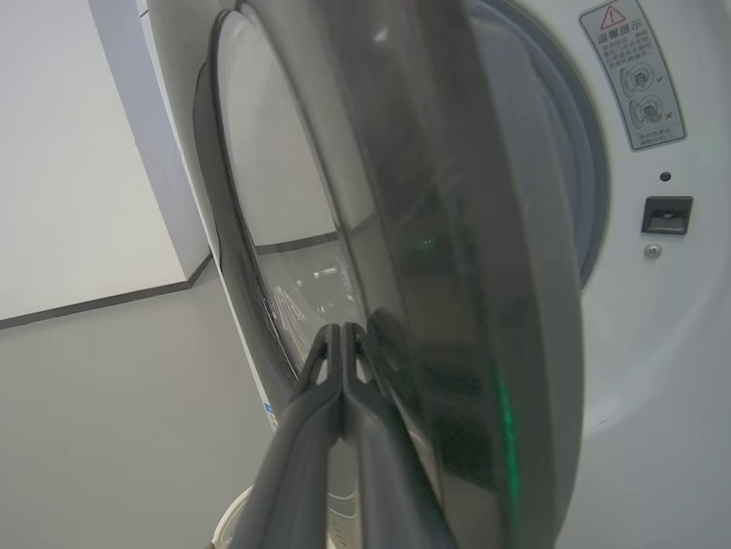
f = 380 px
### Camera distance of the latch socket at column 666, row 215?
20.6 cm

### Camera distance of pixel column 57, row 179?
121.1 cm

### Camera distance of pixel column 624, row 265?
22.8 cm

